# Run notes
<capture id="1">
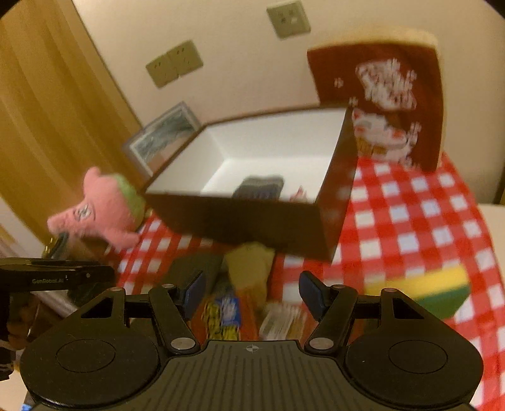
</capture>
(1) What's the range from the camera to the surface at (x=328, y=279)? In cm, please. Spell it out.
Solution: Twenty-nine centimetres
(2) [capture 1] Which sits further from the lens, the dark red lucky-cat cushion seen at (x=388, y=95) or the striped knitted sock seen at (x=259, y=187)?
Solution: The striped knitted sock
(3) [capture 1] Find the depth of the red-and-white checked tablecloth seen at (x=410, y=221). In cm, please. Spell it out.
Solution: Twenty-nine centimetres
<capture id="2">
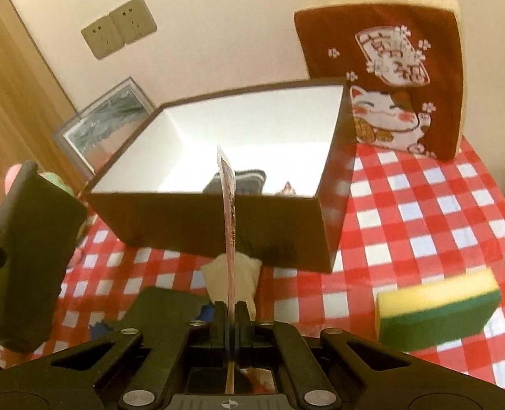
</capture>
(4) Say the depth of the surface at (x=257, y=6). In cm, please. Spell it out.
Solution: Fifty-three centimetres
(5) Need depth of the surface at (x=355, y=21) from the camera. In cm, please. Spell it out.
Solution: Thirty-three centimetres
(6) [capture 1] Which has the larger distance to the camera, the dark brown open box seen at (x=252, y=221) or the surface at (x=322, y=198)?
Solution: The dark brown open box seen at (x=252, y=221)
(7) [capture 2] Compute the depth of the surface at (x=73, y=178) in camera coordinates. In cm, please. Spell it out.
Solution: Sixty-seven centimetres
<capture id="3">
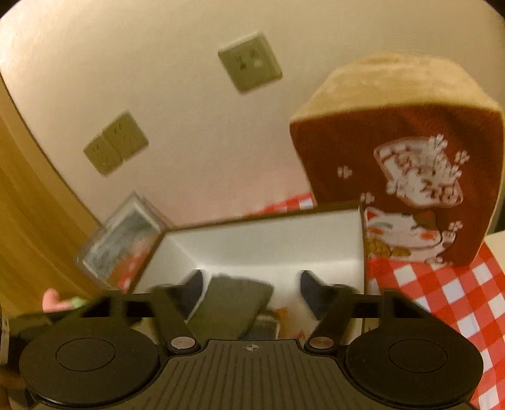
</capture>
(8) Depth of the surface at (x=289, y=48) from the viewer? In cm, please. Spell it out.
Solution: Thirty-two centimetres
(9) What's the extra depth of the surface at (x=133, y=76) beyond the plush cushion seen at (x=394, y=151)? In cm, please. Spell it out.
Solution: Seventeen centimetres
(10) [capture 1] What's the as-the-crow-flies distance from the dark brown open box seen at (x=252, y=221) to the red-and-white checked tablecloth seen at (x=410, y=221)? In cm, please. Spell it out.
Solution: Twenty-three centimetres
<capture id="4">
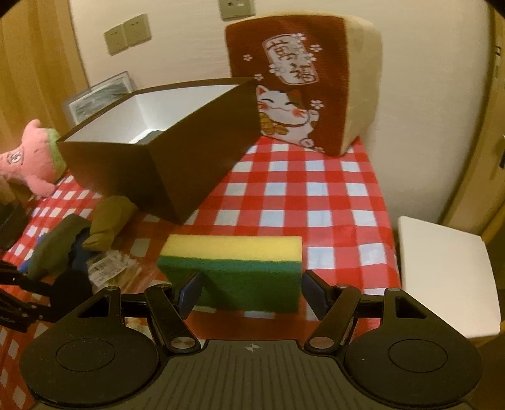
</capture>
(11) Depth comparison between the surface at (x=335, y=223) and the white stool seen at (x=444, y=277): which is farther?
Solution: The white stool seen at (x=444, y=277)
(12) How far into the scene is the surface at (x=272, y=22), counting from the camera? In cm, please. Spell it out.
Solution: Twenty-six centimetres
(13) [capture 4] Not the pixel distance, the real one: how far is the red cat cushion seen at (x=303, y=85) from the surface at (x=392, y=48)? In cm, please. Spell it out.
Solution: Thirty-seven centimetres
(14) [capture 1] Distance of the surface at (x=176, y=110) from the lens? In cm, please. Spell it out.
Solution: Sixty-one centimetres
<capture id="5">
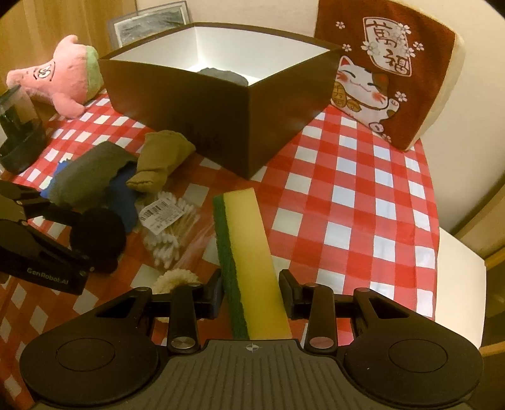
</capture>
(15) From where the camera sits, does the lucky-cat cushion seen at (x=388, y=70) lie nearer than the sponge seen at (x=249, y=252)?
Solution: No
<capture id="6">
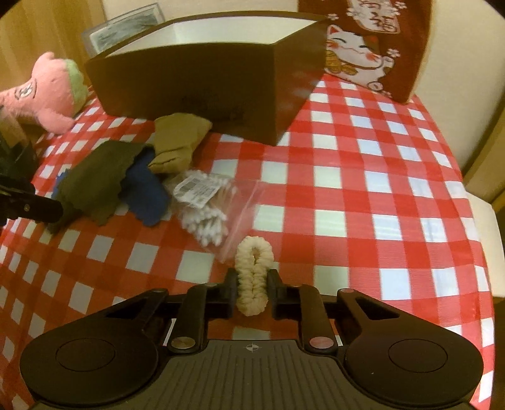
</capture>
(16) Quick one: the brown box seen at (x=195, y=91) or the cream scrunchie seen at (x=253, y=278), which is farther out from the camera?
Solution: The brown box
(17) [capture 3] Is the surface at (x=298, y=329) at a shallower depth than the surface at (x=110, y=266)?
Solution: Yes
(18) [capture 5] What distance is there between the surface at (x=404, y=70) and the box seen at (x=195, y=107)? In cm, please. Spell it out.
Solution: Twenty-nine centimetres
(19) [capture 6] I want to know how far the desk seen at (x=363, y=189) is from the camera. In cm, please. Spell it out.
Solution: Twenty-two centimetres
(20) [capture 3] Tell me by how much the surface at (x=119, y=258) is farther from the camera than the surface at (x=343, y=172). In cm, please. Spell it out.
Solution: Twenty-three centimetres
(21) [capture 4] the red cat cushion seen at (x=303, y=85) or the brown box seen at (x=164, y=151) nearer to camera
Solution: The brown box
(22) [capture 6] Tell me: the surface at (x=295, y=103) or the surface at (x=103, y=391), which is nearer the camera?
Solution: The surface at (x=103, y=391)
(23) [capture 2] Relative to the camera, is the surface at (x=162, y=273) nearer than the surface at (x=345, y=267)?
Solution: No
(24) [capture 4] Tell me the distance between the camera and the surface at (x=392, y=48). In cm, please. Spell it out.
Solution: Forty centimetres
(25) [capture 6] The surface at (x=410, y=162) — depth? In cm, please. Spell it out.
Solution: Twenty-three centimetres
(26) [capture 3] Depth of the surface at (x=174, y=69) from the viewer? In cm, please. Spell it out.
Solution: Thirty-five centimetres
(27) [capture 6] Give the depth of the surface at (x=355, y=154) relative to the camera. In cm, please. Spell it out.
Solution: Twenty-five centimetres
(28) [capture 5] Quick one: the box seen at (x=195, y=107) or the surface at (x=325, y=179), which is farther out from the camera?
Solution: The surface at (x=325, y=179)
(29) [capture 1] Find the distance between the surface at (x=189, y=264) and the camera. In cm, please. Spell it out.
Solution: Thirty-four centimetres
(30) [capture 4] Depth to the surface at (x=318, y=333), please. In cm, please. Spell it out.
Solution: Six centimetres
